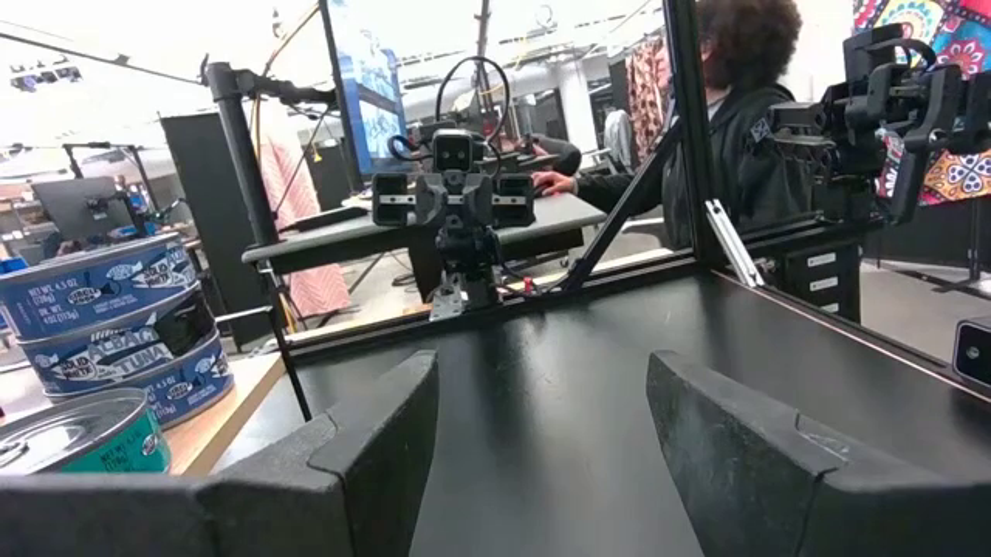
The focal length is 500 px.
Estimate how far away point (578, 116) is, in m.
4.852
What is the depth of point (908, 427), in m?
0.352
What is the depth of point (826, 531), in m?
0.057
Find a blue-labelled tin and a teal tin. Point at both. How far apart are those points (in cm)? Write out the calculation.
Blue-labelled tin: pixel (87, 287), depth ≈ 23.6 cm
Teal tin: pixel (95, 433), depth ≈ 20.2 cm
Difference in the image plane ≈ 6.8 cm
Depth difference = 23.6 − 20.2 = 3.4 cm
Straight-line distance = √(difference in the image plane² + depth difference²) = √(6.8² + 3.4²) = 7.6 cm
